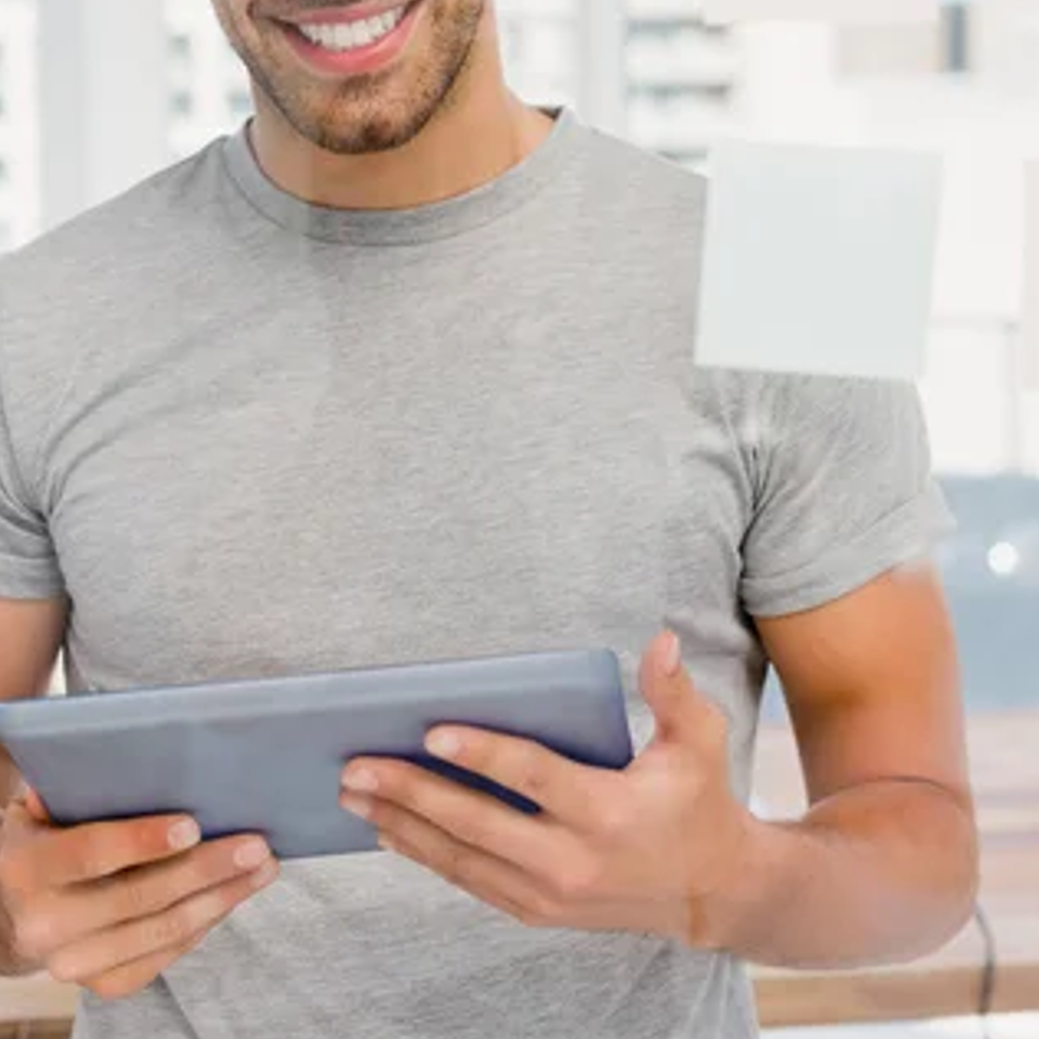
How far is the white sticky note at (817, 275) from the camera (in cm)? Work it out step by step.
Opposite edges: (702, 262), (935, 262)
True span ≈ 9.4 cm
Apparent span = 935 − 702 = 233 px
Focal length ≈ 2090 px
Distance = focal length × true span / apparent span = 2090 × 9.4 / 233 = 84.3 cm
